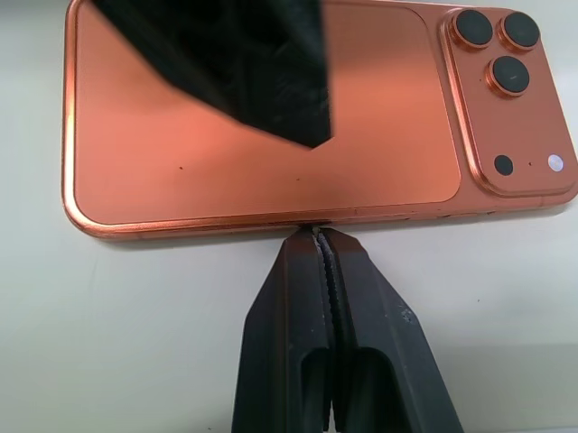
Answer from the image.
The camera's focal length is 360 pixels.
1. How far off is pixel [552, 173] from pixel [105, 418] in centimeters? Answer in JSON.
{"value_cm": 14.5}
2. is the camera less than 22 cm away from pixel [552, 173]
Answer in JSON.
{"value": true}
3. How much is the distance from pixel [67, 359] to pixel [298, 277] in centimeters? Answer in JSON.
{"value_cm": 6.6}
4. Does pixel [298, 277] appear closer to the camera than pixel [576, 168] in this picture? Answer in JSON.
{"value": true}
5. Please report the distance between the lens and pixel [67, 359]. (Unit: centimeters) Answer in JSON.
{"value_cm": 8.9}
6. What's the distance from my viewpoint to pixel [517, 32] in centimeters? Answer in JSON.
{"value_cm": 12.4}
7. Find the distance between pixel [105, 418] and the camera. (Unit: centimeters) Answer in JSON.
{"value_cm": 8.6}
